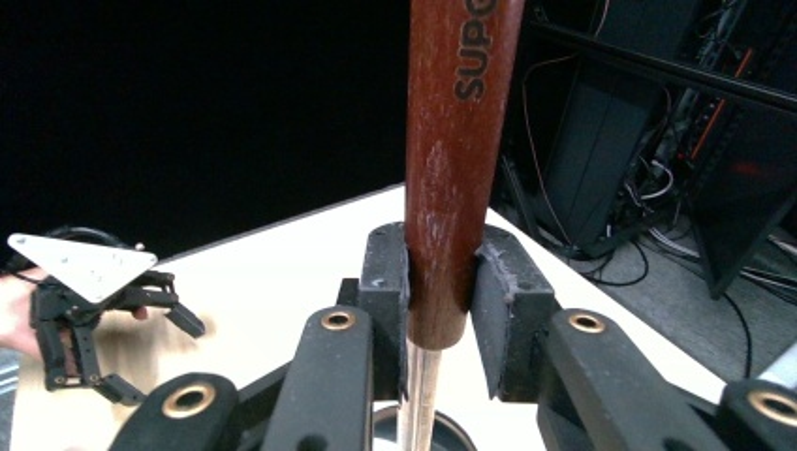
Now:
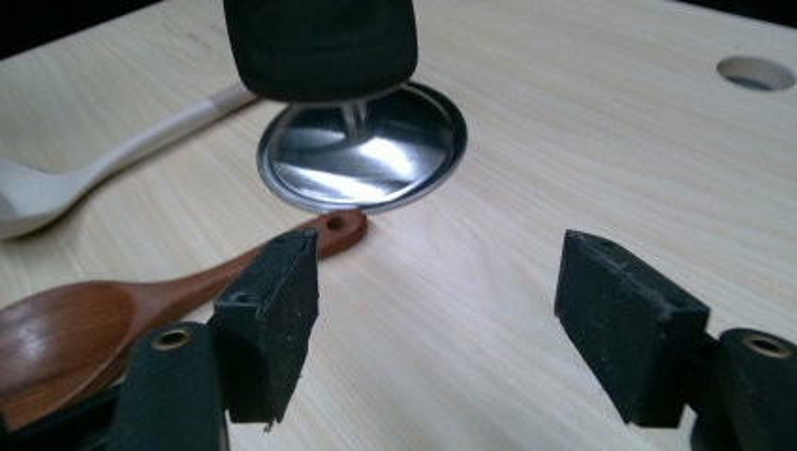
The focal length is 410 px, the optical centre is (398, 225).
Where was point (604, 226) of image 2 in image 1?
out of view
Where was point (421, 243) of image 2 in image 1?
out of view
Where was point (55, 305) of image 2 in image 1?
out of view
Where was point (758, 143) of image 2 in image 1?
out of view
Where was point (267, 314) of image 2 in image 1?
on the gripper
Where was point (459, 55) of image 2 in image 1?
hidden
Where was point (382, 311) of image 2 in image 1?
out of view
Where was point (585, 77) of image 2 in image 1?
out of view
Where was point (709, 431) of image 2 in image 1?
on the gripper
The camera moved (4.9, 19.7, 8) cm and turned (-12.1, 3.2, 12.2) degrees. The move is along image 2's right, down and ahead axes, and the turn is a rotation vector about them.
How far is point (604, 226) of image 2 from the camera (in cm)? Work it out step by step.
Same point in image 1: out of view, so can't triangulate
Estimated depth ≈ 22.6 cm
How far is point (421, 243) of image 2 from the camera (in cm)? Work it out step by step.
Same point in image 1: out of view, so can't triangulate
Estimated depth ≈ 22.9 cm
